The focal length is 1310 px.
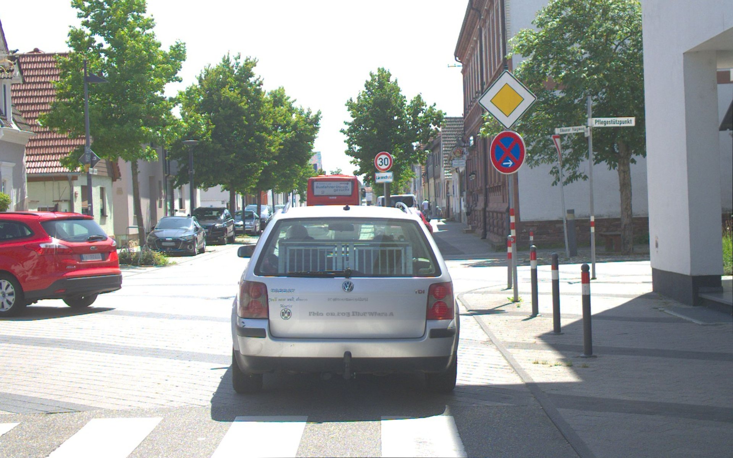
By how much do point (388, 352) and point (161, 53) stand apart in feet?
103

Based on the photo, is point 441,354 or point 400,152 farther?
point 400,152

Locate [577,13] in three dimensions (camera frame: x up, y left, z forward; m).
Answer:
(6.37, -6.49, 39.76)

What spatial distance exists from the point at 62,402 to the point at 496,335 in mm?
5714

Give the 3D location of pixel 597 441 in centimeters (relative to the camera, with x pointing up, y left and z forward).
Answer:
(-132, -143, 800)

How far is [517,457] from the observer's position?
7.58m

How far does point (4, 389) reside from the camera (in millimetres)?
10920

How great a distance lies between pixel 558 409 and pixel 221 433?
2.41 meters

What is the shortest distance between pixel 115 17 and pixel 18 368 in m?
28.9

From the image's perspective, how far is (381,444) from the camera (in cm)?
824

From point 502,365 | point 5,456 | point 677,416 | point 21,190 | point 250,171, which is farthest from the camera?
point 250,171

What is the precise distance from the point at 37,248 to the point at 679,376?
1035cm

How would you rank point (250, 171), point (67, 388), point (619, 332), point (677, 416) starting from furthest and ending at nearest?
point (250, 171), point (619, 332), point (67, 388), point (677, 416)

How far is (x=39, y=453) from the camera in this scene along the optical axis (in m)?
8.08

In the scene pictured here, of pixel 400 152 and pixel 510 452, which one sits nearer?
pixel 510 452

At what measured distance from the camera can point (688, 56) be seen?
55.0 feet

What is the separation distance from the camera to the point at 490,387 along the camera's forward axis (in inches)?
417

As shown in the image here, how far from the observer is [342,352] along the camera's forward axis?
351 inches

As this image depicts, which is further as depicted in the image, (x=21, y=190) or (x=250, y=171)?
(x=250, y=171)

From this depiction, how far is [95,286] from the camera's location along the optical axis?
18.0 m

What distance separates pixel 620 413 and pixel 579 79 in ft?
80.9

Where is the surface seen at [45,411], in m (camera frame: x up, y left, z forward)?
(-1.36, 2.34, 9.60)

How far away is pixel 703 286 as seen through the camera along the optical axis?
16512mm
